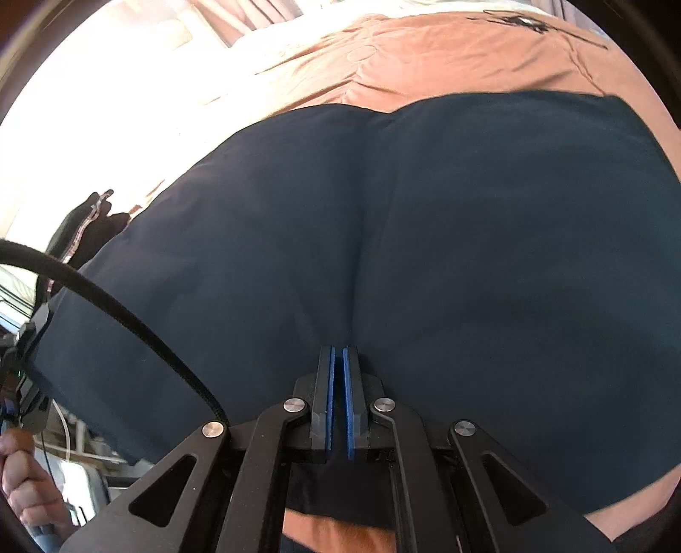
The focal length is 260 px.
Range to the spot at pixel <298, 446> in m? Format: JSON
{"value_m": 0.062}

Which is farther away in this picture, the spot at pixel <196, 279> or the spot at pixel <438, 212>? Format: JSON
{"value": "spot at pixel <196, 279>"}

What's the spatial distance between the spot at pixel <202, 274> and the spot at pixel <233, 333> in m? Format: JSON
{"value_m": 0.043}

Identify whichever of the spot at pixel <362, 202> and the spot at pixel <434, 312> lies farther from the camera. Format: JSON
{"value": "spot at pixel <362, 202>"}

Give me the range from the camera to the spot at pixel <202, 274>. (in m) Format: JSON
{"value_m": 0.140}

